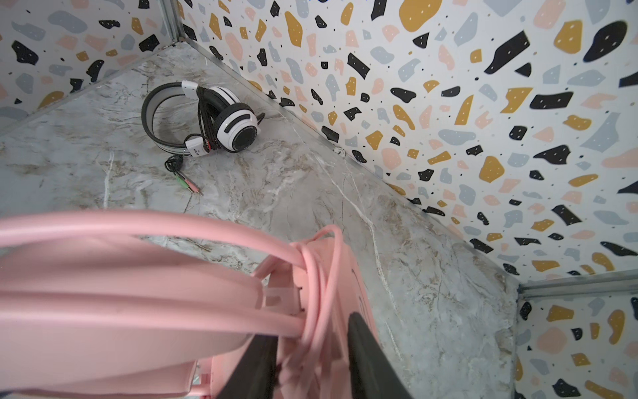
### depth of the white-and-black headset
A rough figure will do.
Approximately 45cm.

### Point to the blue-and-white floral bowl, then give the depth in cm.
Can't see any blue-and-white floral bowl.

